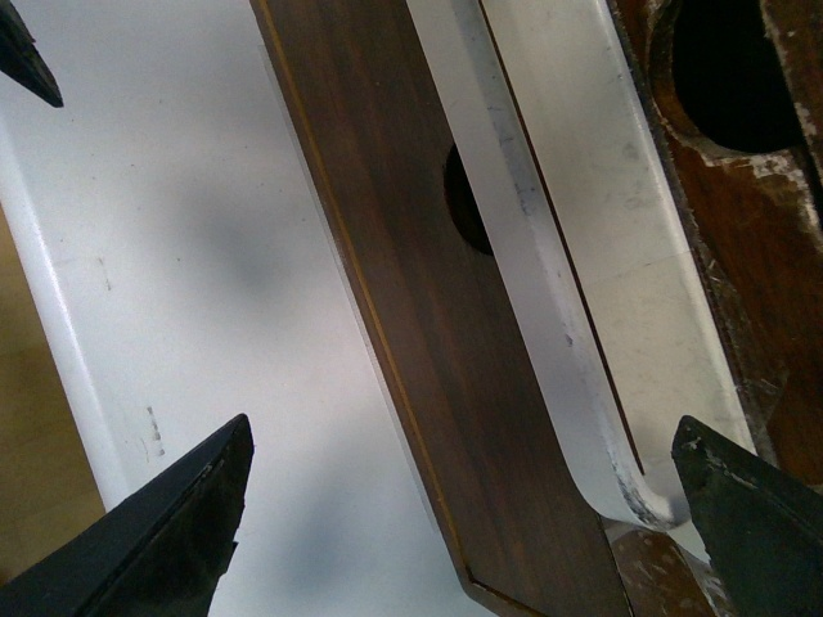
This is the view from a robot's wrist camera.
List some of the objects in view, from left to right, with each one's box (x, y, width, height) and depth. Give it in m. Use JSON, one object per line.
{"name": "dark brown wooden board", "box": [252, 0, 378, 617], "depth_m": 0.201}
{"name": "dark brown wooden board", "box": [611, 0, 212, 485], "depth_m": 0.099}
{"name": "dark brown wooden board", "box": [612, 530, 107, 87], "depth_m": 0.146}

